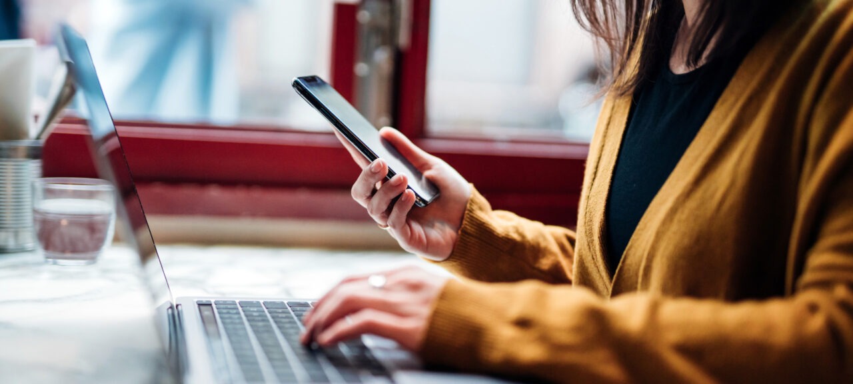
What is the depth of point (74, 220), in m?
0.986
